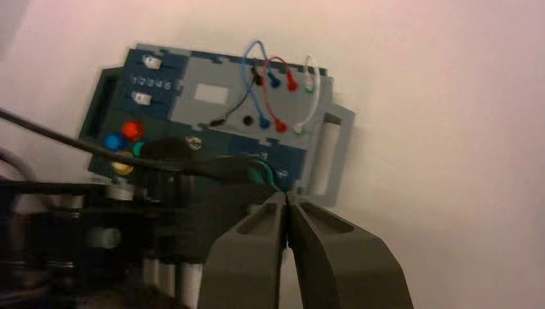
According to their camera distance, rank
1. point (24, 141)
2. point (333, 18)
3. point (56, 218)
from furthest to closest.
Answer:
point (24, 141) → point (333, 18) → point (56, 218)

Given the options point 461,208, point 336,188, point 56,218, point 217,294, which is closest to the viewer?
point 217,294

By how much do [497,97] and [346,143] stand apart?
0.236m

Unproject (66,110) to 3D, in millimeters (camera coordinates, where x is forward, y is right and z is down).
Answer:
(545, -406, -92)

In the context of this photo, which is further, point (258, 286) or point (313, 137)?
point (313, 137)

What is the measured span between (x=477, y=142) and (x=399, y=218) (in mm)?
149

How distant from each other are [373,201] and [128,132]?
1.191 ft

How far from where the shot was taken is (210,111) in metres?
0.376

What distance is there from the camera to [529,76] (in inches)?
14.65

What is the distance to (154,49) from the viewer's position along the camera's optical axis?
41.3 centimetres

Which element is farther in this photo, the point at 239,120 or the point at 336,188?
the point at 239,120

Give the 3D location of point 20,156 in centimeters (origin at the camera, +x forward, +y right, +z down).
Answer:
(55.1, -50.3, 0.0)

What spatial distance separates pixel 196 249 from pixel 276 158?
21.2 centimetres

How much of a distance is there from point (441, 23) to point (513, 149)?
209 millimetres

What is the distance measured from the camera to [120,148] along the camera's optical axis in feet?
1.284

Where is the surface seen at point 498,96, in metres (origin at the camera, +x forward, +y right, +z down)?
(0.376, 0.320, -0.082)

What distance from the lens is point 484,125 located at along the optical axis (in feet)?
1.227

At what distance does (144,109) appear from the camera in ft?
1.309

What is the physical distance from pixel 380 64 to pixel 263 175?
262mm

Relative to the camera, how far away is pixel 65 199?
0.157 meters

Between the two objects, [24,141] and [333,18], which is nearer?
[333,18]

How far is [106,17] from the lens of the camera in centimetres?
56.5

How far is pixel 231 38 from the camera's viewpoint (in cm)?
48.8
